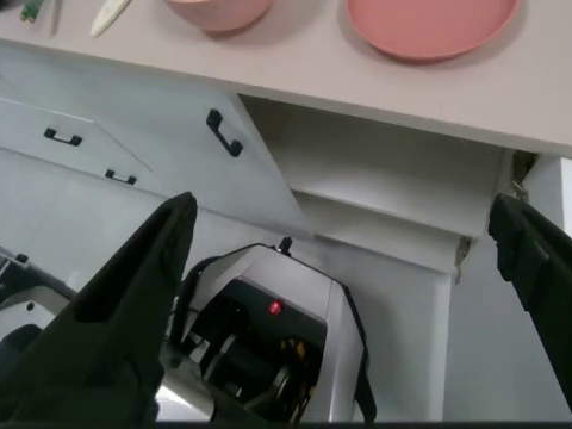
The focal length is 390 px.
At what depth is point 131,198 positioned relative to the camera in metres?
1.36

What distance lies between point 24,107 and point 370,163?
0.75m

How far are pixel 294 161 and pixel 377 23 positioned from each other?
391 millimetres

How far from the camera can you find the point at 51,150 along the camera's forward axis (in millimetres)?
1228

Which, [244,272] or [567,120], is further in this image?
[244,272]

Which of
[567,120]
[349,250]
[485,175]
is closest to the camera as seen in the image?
[567,120]

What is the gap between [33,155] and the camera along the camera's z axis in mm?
1410

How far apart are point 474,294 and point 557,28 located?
434 mm

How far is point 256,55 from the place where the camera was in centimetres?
42.5

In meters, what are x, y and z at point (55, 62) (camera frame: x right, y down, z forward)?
(-0.323, -0.214, 0.577)

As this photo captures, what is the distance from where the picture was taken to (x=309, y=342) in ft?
2.92

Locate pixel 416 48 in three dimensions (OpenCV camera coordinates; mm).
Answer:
(129, -164, 375)

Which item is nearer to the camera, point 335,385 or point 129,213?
point 335,385

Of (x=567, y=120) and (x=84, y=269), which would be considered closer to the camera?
(x=567, y=120)

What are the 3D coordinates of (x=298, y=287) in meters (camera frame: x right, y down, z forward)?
(0.031, 0.173, 0.921)

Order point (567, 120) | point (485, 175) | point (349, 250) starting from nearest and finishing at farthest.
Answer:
point (567, 120) → point (485, 175) → point (349, 250)

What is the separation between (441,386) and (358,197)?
564 millimetres

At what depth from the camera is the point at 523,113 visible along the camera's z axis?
1.064 ft

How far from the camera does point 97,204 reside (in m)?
1.39

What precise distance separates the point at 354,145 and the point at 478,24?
0.39 m

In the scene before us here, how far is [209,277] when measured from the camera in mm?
987

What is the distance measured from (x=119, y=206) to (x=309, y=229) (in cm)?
72.4

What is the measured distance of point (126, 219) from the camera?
133.8 cm
